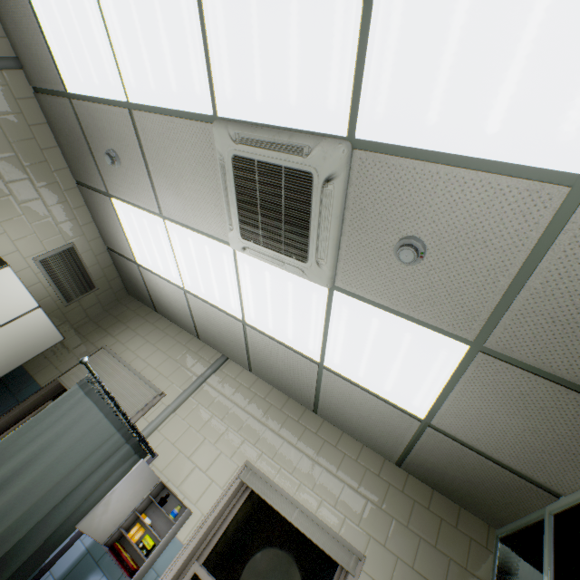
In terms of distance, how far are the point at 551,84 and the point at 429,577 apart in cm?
345

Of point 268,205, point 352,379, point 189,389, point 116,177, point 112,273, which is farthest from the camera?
point 112,273

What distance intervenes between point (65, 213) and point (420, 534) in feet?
17.8

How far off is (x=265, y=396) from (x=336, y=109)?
3197 millimetres

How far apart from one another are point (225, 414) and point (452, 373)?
2581 mm

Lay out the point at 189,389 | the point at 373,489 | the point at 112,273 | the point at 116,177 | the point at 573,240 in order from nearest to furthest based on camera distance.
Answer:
the point at 573,240
the point at 373,489
the point at 116,177
the point at 189,389
the point at 112,273

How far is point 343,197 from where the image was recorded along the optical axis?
1719 mm

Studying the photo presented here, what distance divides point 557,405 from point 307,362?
1.88 meters

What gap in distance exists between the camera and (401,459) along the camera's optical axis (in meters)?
2.96

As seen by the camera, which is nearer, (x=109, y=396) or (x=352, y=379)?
(x=109, y=396)

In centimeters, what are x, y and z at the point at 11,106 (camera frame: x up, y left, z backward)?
(196, 297, -309)

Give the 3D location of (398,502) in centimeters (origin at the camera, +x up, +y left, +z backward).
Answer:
(-207, -106, -283)

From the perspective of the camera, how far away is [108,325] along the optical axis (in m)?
4.56

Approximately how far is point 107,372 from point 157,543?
2128mm

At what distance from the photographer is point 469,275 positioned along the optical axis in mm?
1564

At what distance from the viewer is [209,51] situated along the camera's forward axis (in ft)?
5.67

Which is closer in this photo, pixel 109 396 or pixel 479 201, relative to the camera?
pixel 479 201

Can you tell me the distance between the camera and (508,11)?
1006mm

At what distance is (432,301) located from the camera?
178cm

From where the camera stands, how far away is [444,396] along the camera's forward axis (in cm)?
216

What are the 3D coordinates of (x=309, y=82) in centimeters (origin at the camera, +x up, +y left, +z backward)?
(107, -10, -150)

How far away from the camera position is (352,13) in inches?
49.3

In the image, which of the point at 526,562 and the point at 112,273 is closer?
the point at 526,562
